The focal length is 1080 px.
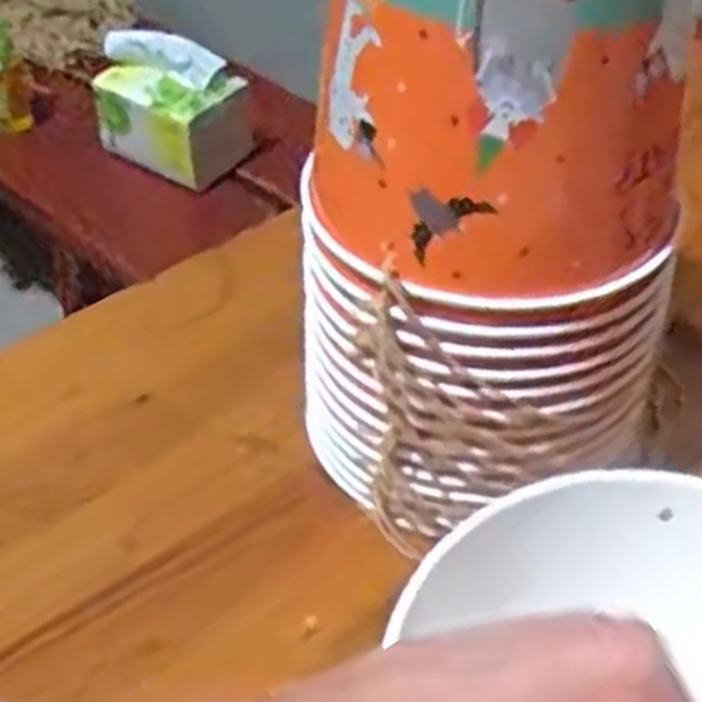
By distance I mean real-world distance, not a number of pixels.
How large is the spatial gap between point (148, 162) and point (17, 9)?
0.265 metres

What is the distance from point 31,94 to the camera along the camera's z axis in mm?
1192

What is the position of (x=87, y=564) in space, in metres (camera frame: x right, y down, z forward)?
(-0.116, 0.094, 0.491)

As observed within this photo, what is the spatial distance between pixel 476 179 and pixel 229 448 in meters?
0.230

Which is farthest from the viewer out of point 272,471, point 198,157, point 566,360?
point 198,157

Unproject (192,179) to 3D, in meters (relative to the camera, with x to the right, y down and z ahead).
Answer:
(-0.159, -0.174, 1.089)

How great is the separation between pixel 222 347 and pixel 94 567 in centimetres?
16.1

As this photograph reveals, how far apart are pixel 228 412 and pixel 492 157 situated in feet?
0.824

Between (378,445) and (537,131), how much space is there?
0.161 metres

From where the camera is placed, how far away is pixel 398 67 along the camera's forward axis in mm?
379

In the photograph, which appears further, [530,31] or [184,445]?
[184,445]

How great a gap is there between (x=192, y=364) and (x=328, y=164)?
7.90 inches

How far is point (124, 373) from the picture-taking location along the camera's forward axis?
60.2cm

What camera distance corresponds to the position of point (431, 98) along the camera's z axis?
1.251ft

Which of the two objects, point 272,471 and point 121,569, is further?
point 272,471

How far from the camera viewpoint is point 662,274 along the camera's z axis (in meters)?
0.437

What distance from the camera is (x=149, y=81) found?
1.024m

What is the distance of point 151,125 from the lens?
40.64 inches

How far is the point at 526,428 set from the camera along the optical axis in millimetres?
452

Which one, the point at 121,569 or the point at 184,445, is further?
the point at 184,445

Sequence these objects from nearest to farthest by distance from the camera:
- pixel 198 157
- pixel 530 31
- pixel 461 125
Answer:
pixel 530 31 < pixel 461 125 < pixel 198 157

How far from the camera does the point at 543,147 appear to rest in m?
0.374

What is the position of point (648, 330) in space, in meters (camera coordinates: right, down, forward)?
(0.126, -0.009, 0.451)
